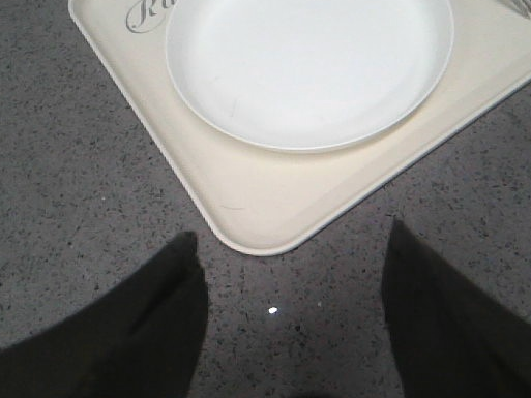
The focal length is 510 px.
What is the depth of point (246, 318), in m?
0.258
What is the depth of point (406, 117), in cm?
30.5
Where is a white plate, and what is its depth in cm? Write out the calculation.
Pixel: (311, 37)
Opposite edges: (167, 39), (452, 39)
Apparent size = 452 − 167 = 285 px
Actual size ≈ 18.1 cm
Depth = focal length × actual size / apparent size = 510 × 18.1 / 285 = 32.4 cm
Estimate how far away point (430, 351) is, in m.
0.094
